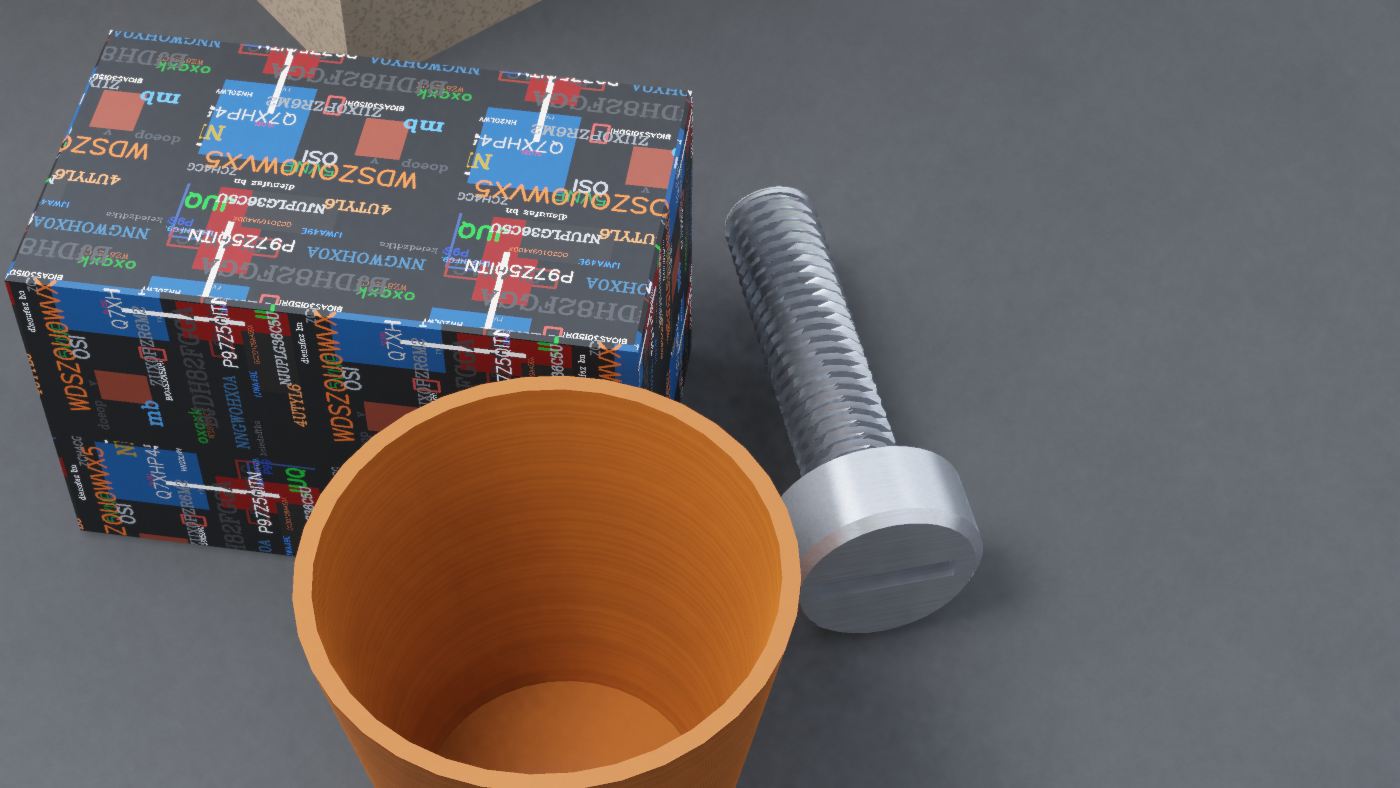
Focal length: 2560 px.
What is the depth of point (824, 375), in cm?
49.7
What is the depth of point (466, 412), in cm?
43.2
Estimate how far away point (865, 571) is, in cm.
47.4
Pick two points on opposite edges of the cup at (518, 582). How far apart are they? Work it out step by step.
Actual size: about 8.1 cm
Edge pixels: (293, 582), (800, 582)
Size in pixels = 800 - 293 = 507 px
